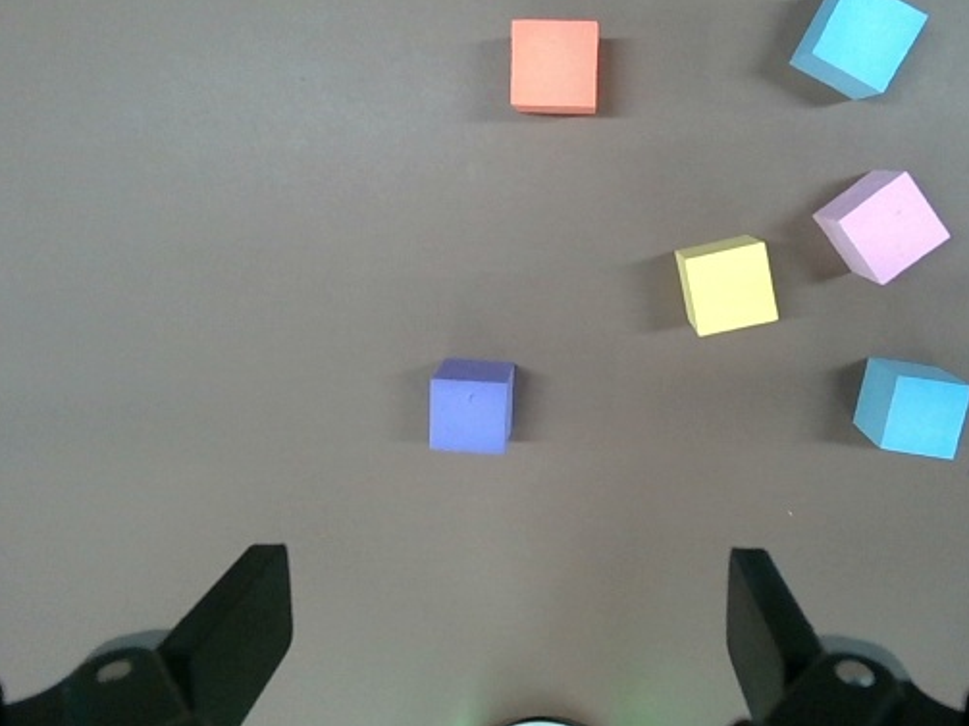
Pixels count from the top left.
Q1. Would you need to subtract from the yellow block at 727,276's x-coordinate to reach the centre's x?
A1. yes

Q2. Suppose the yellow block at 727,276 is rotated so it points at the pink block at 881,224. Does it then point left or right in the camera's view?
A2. right

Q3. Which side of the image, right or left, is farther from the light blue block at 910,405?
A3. left

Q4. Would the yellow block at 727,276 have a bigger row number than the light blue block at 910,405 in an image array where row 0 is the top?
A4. no

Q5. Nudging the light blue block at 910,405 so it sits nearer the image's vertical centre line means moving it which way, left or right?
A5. left

